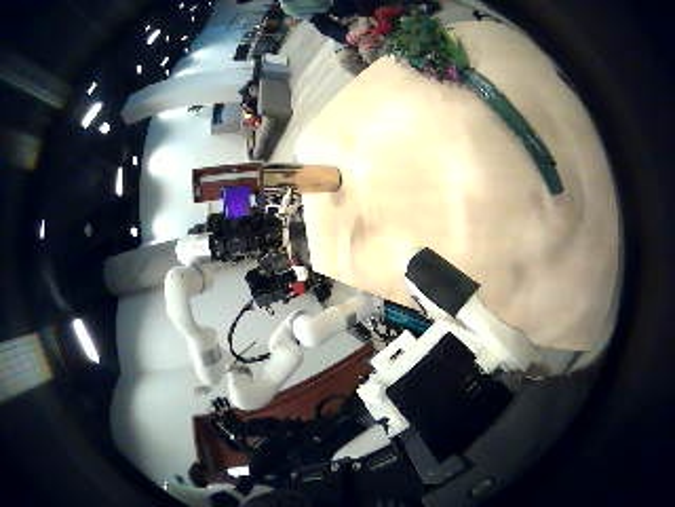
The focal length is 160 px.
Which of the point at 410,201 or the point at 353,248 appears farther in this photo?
the point at 353,248

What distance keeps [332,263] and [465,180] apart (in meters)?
0.598

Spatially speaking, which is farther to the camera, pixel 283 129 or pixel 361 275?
pixel 283 129

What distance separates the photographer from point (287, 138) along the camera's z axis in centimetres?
251.4

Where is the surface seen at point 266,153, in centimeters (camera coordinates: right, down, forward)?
(-166.9, -246.3, 350.1)

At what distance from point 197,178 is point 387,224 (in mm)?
4817

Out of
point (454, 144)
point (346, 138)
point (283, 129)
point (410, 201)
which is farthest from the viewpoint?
point (283, 129)

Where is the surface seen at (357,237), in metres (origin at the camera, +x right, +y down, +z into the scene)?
(0.090, -0.043, 0.562)

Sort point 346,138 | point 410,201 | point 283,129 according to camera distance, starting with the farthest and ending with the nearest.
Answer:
point 283,129, point 346,138, point 410,201

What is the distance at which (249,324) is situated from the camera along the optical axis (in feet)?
6.560

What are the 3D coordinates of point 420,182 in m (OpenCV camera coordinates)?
(0.210, -0.160, 0.332)

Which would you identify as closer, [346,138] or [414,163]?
[414,163]

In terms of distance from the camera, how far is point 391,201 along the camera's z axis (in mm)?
415

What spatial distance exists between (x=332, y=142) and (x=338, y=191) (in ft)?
0.671

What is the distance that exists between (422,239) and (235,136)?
5176mm

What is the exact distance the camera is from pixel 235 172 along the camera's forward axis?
11.967ft

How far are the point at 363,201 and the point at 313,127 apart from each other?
49.0 cm

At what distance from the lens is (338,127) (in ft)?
1.679

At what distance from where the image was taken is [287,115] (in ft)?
7.369

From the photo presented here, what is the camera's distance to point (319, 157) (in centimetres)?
65.1

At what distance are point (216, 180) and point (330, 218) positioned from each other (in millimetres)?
4412

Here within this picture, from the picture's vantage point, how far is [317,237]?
810 mm

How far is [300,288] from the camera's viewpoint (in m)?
1.973
